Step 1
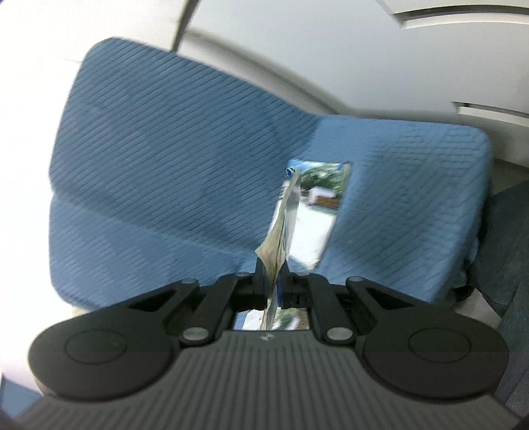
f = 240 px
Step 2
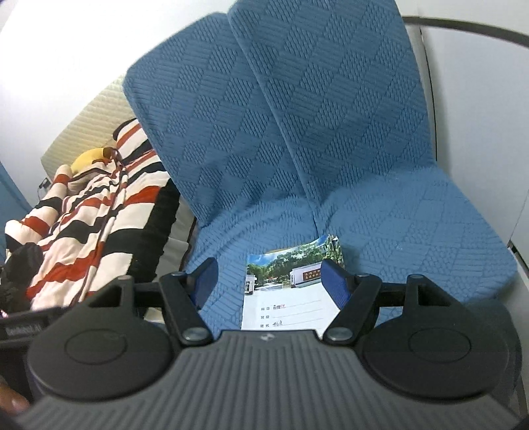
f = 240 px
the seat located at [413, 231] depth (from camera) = 40 cm.
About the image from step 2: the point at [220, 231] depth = 68 cm.
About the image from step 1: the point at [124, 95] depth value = 33 cm.
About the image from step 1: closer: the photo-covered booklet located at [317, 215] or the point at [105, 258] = The photo-covered booklet located at [317, 215].
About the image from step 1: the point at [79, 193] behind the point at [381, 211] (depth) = 7 cm.
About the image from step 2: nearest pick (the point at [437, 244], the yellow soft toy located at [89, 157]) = The point at [437, 244].
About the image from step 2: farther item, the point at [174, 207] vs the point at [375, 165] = The point at [174, 207].
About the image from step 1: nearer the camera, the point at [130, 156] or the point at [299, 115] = The point at [130, 156].
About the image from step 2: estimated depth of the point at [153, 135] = 59 cm.
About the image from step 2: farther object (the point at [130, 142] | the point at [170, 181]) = The point at [130, 142].
